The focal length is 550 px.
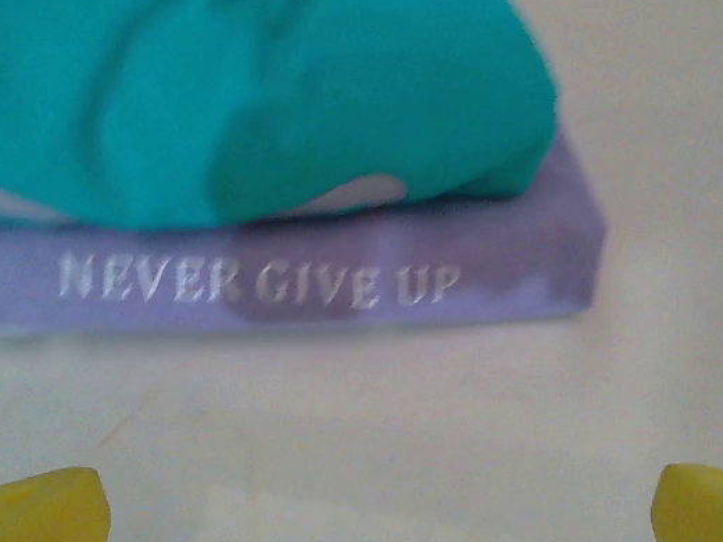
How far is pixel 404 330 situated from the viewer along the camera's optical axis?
0.603 feet

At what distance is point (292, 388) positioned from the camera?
0.170 meters

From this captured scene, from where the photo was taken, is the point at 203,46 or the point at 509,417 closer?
the point at 203,46

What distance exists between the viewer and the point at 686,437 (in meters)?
0.164

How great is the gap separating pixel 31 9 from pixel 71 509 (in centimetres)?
11.9

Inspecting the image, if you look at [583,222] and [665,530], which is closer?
[665,530]

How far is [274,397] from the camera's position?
0.168 meters

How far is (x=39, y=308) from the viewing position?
0.157 meters

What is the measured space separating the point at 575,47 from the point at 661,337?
186 millimetres

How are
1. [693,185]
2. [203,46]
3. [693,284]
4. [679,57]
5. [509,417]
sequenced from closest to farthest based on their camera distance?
[203,46]
[509,417]
[693,284]
[693,185]
[679,57]

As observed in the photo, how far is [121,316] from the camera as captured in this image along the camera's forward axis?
0.528ft

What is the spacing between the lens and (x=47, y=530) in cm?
7.9

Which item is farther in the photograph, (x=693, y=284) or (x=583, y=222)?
(x=693, y=284)

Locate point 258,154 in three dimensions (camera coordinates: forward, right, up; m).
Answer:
(0.146, -0.027, 0.031)

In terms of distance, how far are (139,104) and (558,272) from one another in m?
0.129

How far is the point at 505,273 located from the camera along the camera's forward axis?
169 millimetres

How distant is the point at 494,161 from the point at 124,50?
104 mm

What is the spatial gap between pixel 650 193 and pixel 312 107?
160mm

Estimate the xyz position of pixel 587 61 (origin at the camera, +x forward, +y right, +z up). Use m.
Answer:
(0.292, 0.121, 0.112)

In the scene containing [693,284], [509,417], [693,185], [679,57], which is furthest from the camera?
[679,57]

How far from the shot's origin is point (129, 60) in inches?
5.43

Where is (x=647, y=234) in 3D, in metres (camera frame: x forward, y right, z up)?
(0.216, 0.114, 0.014)

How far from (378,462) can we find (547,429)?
53mm
